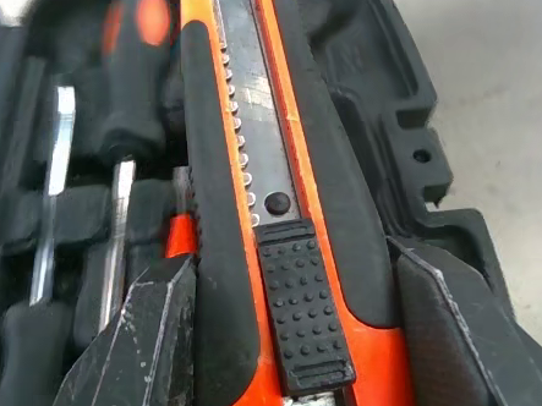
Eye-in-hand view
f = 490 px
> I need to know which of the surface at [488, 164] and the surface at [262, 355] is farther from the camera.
surface at [488, 164]
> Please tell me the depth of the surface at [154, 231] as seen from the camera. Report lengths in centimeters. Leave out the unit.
13.7
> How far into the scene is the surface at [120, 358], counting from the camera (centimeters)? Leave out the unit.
6.3
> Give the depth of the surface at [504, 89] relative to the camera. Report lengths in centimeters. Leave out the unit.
18.2
